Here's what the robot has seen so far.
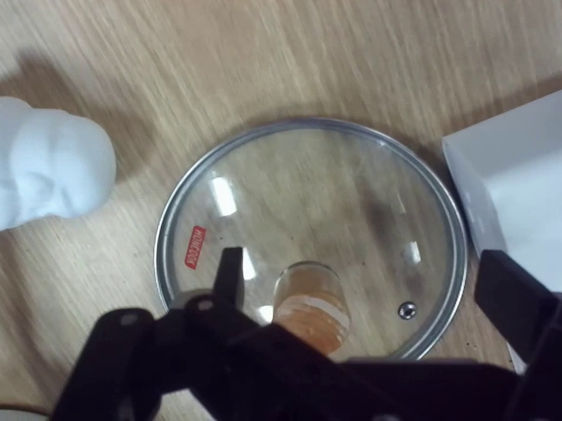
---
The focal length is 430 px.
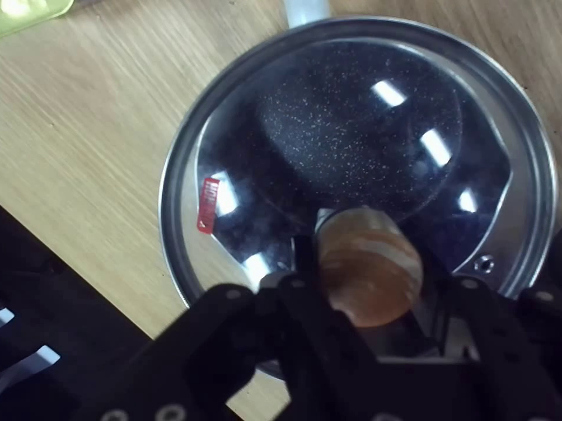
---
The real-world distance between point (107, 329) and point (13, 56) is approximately 1.62 m.
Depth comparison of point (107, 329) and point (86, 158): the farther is point (107, 329).
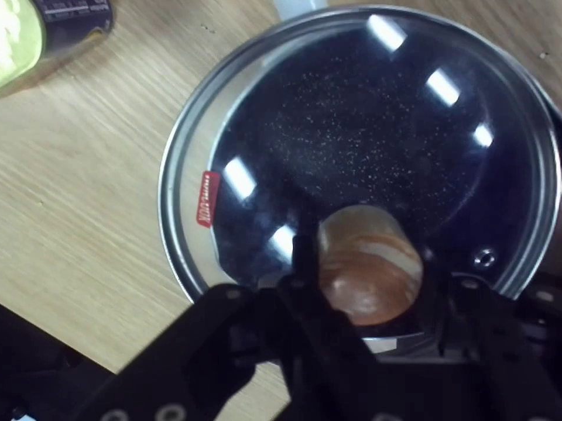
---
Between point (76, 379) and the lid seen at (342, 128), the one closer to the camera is the lid seen at (342, 128).
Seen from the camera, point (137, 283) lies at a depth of 0.34 m.
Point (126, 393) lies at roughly 0.08 m from the camera.
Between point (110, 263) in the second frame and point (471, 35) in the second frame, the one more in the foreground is point (471, 35) in the second frame.
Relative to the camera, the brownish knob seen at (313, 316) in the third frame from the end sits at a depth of 0.20 m.
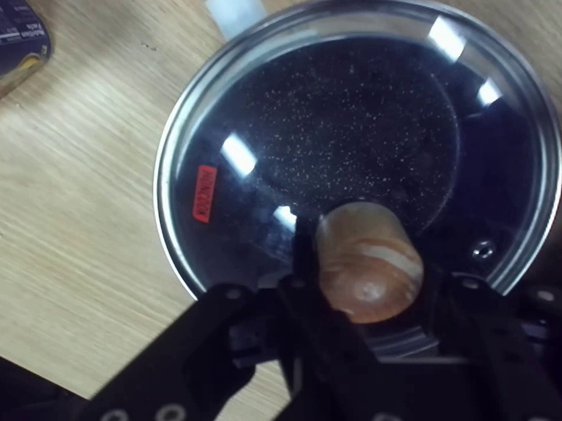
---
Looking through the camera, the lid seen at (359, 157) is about 0.18 m away.
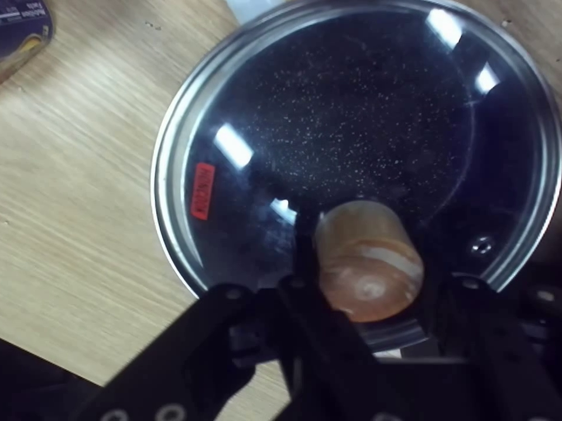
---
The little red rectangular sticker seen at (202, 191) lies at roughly 0.18 m from the camera.
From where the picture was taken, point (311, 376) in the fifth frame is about 0.09 m away.
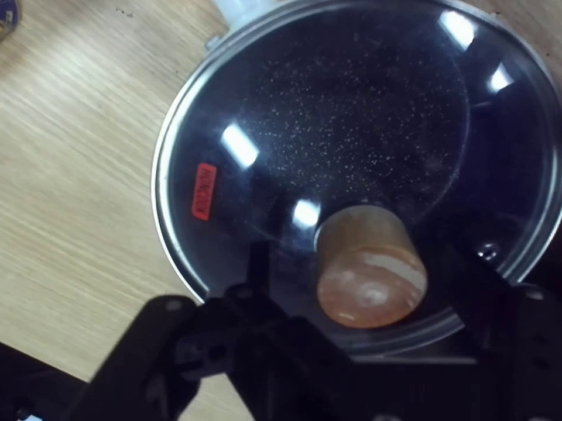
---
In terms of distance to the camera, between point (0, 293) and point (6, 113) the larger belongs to point (0, 293).
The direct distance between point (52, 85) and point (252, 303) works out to 0.20 m.
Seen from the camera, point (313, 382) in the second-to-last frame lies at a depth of 0.09 m.
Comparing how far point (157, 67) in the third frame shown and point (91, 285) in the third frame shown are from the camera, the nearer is point (157, 67) in the third frame shown.
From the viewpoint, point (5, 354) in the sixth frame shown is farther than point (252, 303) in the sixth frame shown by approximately 1.29 m.
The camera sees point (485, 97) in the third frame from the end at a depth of 0.17 m.
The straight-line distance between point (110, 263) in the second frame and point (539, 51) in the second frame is 0.38 m.
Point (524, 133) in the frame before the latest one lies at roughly 0.17 m from the camera.
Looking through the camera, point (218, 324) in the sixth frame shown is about 0.11 m away.
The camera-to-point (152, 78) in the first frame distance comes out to 0.23 m.
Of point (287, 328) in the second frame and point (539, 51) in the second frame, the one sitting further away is point (539, 51) in the second frame.
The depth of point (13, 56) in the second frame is 0.31 m.
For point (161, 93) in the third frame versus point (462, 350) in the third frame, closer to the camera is point (462, 350) in the third frame.
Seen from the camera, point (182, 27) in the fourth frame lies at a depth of 0.24 m.
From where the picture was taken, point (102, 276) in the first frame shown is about 0.27 m away.
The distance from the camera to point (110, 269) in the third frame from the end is 0.31 m.
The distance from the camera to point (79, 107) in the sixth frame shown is 0.25 m.
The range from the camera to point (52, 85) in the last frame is 0.24 m.
